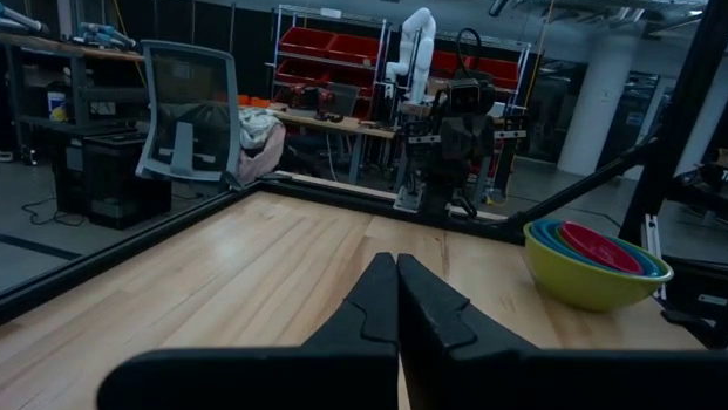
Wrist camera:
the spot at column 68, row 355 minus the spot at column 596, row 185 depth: -0.37 metres
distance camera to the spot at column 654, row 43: 4.63 metres
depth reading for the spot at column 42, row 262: 1.88 metres
